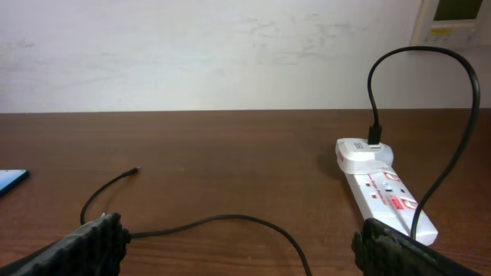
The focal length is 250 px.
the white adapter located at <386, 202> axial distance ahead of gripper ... 0.171 m
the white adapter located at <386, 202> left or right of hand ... Right
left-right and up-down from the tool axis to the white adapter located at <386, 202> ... 0.173 m to the right, then 0.126 m down
